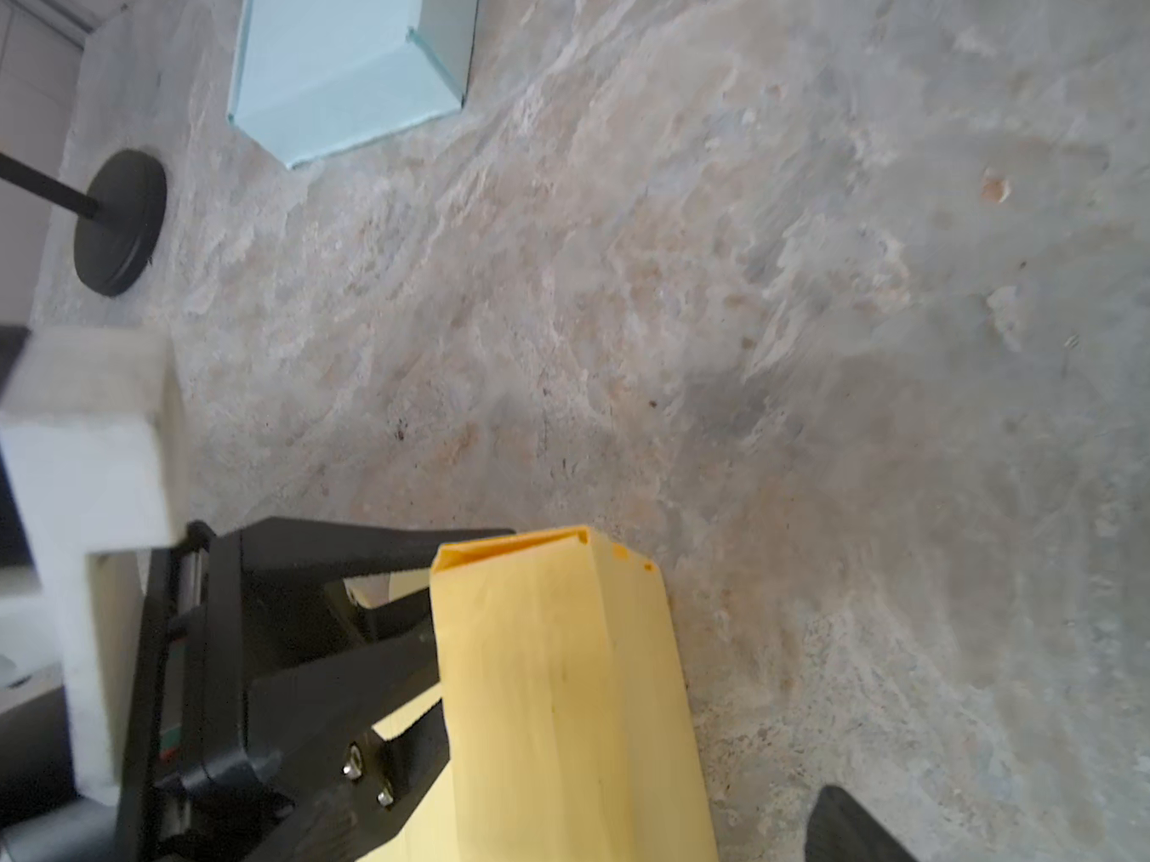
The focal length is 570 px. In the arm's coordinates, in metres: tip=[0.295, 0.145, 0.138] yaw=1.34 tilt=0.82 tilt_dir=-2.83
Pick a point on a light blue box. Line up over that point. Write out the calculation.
Light blue box: pixel (356, 19)
Spot straight below the gripper: (629, 780)
Error right in the picture ≈ -0.161 m
Error up in the picture ≈ 0.320 m
Picture right, in the arm's axes = (cos(yaw), sin(yaw)) = (cos(1.34), sin(1.34)) = (0.229, 0.973)
Picture up, in the arm's axes = (-sin(yaw), cos(yaw)) = (-0.973, 0.229)
Move = error right × picture right + error up × picture up = -0.161 × (0.229, 0.973) + 0.320 × (-0.973, 0.229) = (-0.348, -0.083) m
Goal = tip + move = (0.295, 0.145) + (-0.348, -0.083) = (-0.053, 0.062) m
Distance to move = √((-0.348)² + (-0.083)²) = 0.358 m
Lined up before moving (within 0.02 m)? 0.358 ≥ 0.02, so no
